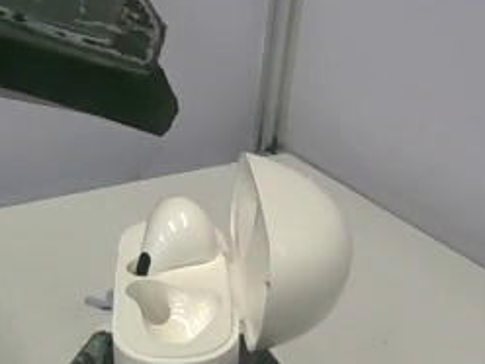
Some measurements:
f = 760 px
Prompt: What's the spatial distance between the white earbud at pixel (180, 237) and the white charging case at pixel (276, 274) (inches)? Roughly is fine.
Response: about 1 in

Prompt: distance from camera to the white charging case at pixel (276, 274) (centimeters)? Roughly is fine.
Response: about 11 cm

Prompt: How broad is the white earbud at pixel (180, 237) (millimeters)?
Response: about 13 mm

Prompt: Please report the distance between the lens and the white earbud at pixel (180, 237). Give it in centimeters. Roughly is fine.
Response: about 13 cm

